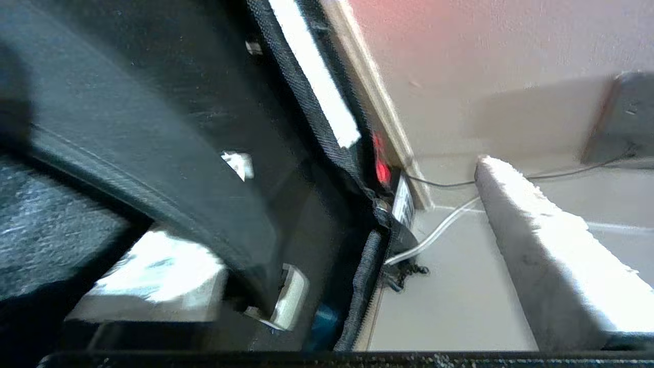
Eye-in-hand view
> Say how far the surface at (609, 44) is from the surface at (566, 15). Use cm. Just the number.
5.2
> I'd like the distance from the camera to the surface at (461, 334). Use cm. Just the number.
61.0
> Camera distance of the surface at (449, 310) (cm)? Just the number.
63.9
